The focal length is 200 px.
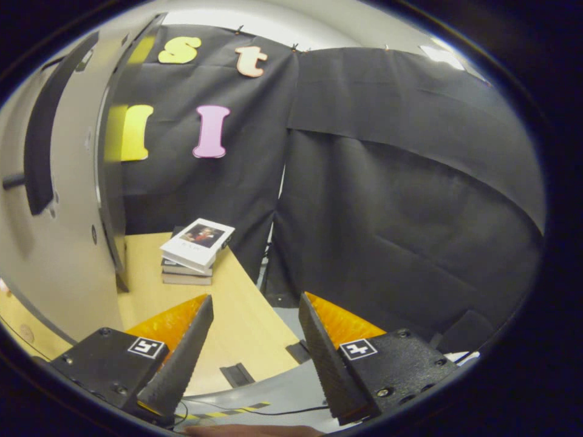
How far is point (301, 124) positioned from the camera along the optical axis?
1.041 metres

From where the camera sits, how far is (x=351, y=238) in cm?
102.3

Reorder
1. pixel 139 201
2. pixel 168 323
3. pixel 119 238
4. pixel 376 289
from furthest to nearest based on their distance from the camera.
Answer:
1. pixel 376 289
2. pixel 139 201
3. pixel 119 238
4. pixel 168 323

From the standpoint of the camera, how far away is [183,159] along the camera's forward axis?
799 mm

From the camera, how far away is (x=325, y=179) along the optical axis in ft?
3.446

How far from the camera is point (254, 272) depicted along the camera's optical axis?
4.554 ft

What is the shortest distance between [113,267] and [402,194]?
108.8 centimetres

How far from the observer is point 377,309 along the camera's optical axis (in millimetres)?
979

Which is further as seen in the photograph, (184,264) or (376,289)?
(376,289)

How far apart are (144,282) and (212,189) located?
0.649 meters

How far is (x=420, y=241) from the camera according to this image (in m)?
0.801

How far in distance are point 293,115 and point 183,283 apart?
112.7 cm

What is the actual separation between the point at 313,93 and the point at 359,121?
0.334 metres

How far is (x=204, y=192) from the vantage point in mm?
936

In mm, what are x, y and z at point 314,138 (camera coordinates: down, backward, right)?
(-497, -1027, 147)

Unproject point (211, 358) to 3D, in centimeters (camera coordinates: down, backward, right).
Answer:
(34.5, -30.6, -15.7)

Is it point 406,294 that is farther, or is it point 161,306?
point 406,294

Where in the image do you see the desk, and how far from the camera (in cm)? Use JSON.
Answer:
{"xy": [242, 315], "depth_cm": 45.5}
